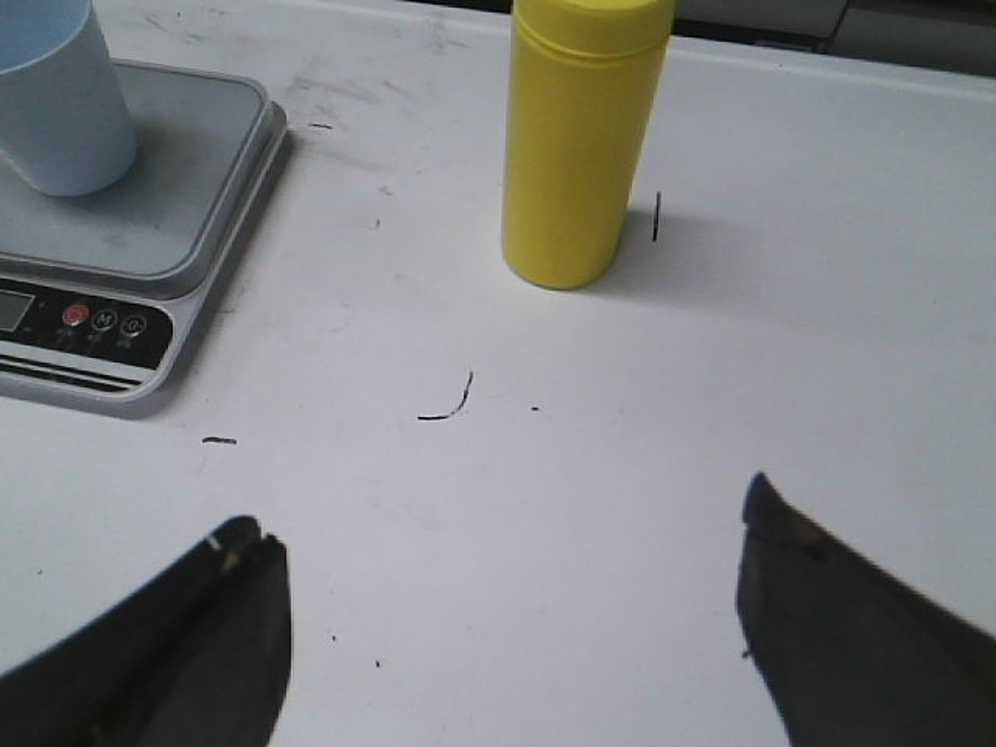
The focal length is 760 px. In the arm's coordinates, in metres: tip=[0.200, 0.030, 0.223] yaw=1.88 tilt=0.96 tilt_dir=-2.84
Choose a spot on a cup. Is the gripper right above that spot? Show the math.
Cup: at (67, 133)
Going straight down, the gripper lands: below the picture
Offset right in the picture ≈ -0.191 m
Offset up in the picture ≈ 0.240 m
Picture right, in the arm's axes = (cos(yaw), sin(yaw)) = (cos(1.88), sin(1.88)) = (-0.304, 0.953)
Picture up, in the arm's axes = (-sin(yaw), cos(yaw)) = (-0.953, -0.304)
Move = offset right × picture right + offset up × picture up = -0.191 × (-0.304, 0.953) + 0.240 × (-0.953, -0.304) = (-0.171, -0.255) m
New position = tip + move = (0.200, 0.030) + (-0.171, -0.255) = (0.029, -0.225) m
Distance to move = √((-0.171)² + (-0.255)²) = 0.307 m
Lined up (within 0.02 m)? 0.307 ≥ 0.02, so no
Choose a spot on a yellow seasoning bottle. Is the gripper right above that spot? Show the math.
Yellow seasoning bottle: at (585, 55)
Going straight down, the gripper lands: below the picture
Offset right in the picture ≈ 0.034 m
Offset up in the picture ≈ 0.215 m
Picture right, in the arm's axes = (cos(yaw), sin(yaw)) = (cos(1.88), sin(1.88)) = (-0.304, 0.953)
Picture up, in the arm's axes = (-sin(yaw), cos(yaw)) = (-0.953, -0.304)
Move = offset right × picture right + offset up × picture up = 0.034 × (-0.304, 0.953) + 0.215 × (-0.953, -0.304) = (-0.215, -0.033) m
New position = tip + move = (0.200, 0.030) + (-0.215, -0.033) = (-0.015, -0.003) m
Distance to move = √((-0.215)² + (-0.033)²) = 0.218 m
Lined up (within 0.02 m)? 0.218 ≥ 0.02, so no
